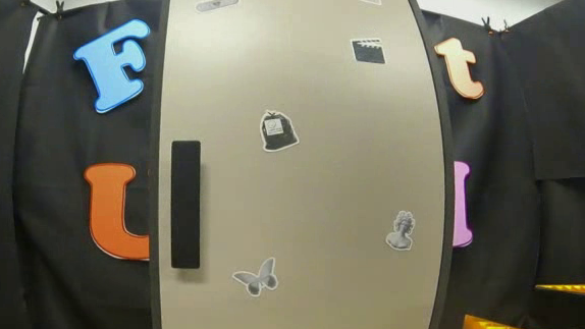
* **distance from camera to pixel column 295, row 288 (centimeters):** 30.6
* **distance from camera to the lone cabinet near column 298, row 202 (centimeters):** 31.7
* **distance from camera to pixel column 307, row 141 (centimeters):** 32.6
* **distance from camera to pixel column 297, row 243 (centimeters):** 31.2
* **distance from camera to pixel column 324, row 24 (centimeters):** 35.1
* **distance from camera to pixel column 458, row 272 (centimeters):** 88.0
